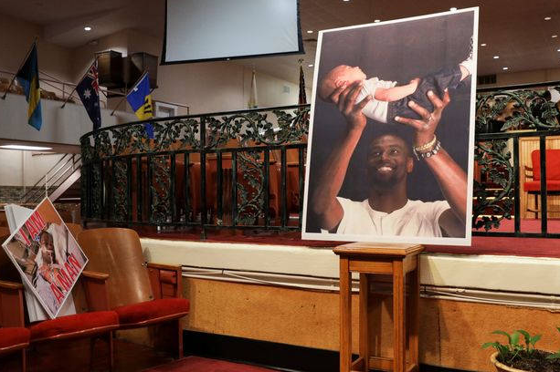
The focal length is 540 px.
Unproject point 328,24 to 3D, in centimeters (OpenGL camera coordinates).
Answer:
(112, 374, -1257)

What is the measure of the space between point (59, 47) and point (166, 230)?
34.1ft

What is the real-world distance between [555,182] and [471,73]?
11.6 ft

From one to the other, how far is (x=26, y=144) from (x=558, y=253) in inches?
494

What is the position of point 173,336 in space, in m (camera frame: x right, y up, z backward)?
(-0.79, -1.12, -4.03)

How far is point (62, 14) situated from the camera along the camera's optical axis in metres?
13.0

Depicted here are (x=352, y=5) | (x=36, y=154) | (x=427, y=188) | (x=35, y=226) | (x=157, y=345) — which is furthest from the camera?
(x=36, y=154)

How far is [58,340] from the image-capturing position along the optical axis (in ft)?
10.2

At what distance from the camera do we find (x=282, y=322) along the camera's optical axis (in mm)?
3576

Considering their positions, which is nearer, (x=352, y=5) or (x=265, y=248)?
(x=265, y=248)

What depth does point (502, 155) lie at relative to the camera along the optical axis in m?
3.04

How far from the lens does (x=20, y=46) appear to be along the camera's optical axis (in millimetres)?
13807

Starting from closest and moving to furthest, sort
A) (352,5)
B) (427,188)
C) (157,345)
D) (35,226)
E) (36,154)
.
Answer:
(427,188) → (35,226) → (157,345) → (352,5) → (36,154)

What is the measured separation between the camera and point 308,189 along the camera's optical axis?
129 inches

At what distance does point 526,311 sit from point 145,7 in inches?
442

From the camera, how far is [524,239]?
4.01 metres

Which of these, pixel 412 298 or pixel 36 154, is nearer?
pixel 412 298

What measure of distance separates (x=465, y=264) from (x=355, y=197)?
27.8 inches

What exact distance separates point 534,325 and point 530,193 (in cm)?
399

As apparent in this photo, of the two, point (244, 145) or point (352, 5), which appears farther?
point (352, 5)

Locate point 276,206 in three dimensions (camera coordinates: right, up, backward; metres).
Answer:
(-0.03, -0.19, -4.98)

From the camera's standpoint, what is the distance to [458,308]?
3.01 meters

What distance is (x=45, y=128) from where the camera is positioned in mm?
12666
